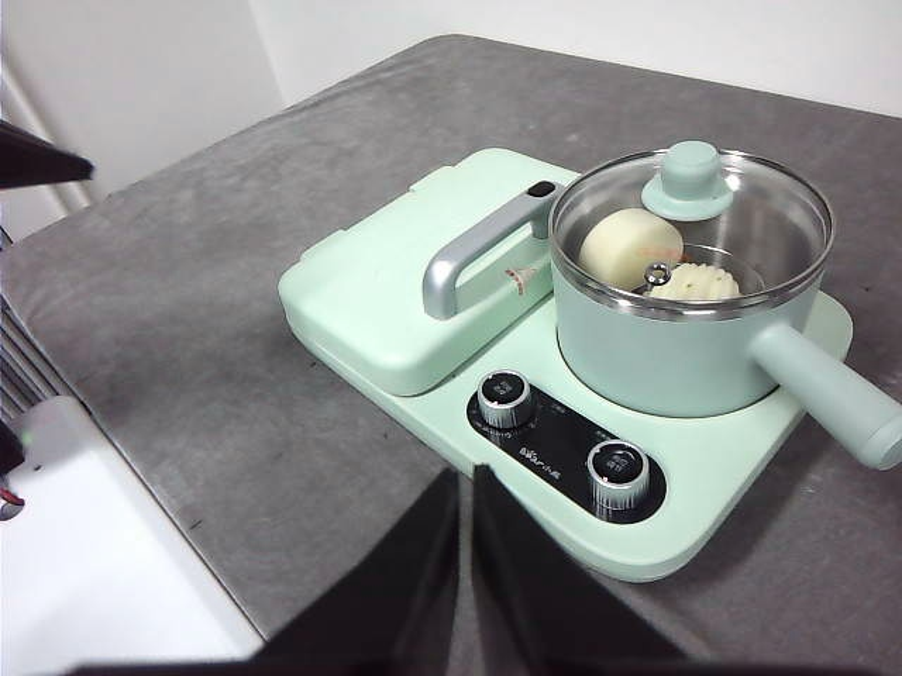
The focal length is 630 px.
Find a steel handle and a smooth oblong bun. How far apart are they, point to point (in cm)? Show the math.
Steel handle: at (530, 204), depth ≈ 44.6 cm
Smooth oblong bun: at (630, 240), depth ≈ 40.2 cm
Offset across the image ≈ 6.6 cm
Depth offset = 44.6 - 40.2 = 4.4 cm
Total distance = sqrt(offset across the image^2 + depth offset^2) = sqrt(6.6^2 + 4.4^2) = 7.9 cm
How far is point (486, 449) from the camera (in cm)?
38.7
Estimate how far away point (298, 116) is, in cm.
92.2
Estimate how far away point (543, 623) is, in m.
0.07
